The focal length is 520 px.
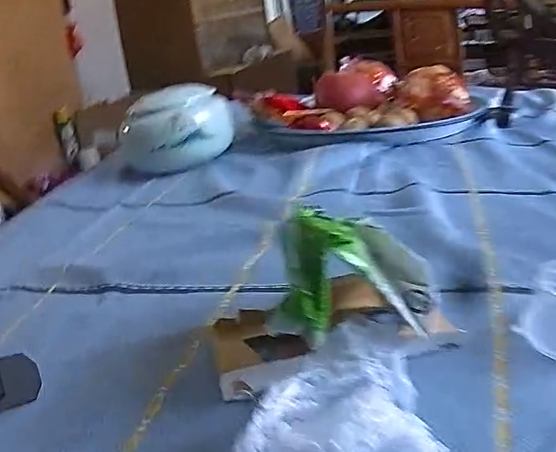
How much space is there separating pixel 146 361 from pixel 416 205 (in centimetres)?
24.4

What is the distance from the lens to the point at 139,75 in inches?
102.51

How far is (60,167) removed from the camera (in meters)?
2.51

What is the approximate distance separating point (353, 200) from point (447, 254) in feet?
0.41

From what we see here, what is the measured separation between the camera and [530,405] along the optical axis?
19.4cm

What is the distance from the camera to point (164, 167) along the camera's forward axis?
23.44 inches

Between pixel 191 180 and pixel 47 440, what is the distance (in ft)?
1.20

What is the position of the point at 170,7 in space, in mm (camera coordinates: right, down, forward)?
(-555, -1117, 2418)

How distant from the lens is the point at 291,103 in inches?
26.80

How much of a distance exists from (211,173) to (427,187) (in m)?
0.24

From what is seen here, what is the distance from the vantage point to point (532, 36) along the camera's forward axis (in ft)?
2.01

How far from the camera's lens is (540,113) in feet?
2.21

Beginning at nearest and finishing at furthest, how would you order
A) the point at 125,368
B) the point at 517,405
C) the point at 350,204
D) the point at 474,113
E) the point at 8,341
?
the point at 517,405 < the point at 125,368 < the point at 8,341 < the point at 350,204 < the point at 474,113

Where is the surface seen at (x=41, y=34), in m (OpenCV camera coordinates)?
(-1.224, -1.041, 2.368)

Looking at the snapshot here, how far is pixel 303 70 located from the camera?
10.513 ft

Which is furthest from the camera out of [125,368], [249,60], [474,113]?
[249,60]

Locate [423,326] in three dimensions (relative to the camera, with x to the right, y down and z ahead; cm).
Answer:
(7.3, 4.9, 25.0)

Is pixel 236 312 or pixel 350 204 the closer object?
pixel 236 312

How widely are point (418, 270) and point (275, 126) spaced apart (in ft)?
1.45

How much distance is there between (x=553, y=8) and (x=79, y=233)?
2.086 ft

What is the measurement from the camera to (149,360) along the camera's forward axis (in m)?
0.28

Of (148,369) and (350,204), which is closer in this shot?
(148,369)

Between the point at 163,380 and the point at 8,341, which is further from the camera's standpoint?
the point at 8,341
